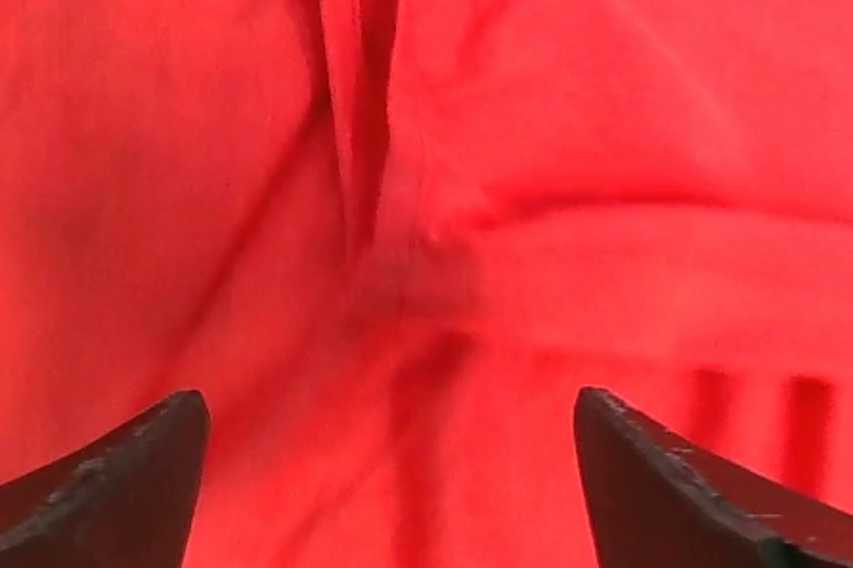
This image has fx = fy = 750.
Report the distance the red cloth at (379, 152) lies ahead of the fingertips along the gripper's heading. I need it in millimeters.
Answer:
64
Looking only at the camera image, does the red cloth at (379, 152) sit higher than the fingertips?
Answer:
yes
